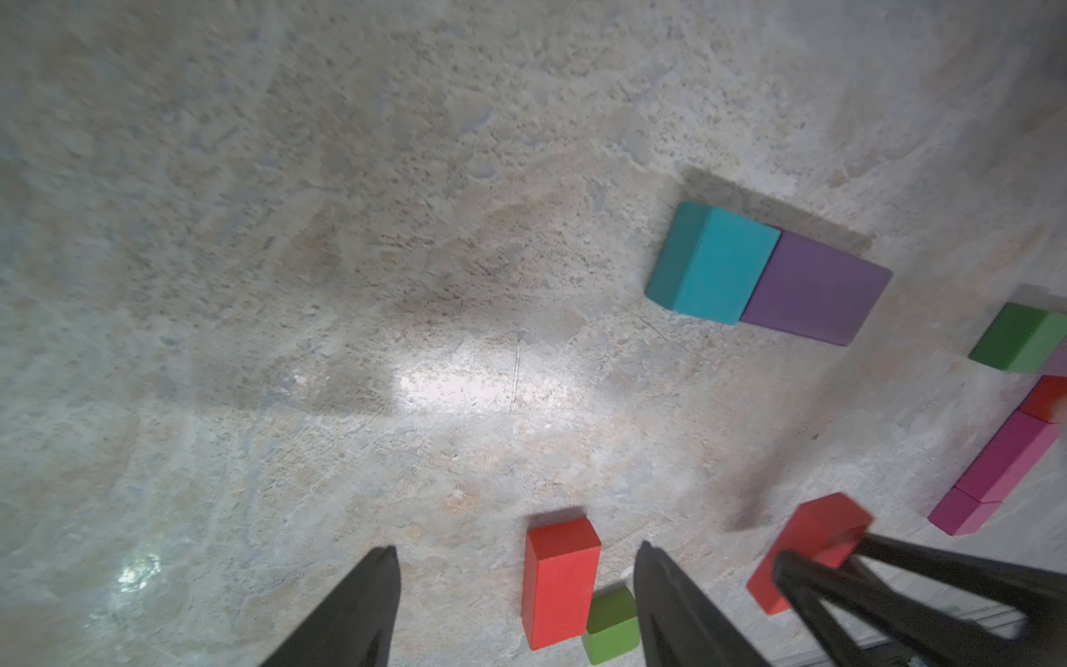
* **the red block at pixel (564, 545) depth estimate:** 15 centimetres
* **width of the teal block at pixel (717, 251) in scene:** 3 centimetres
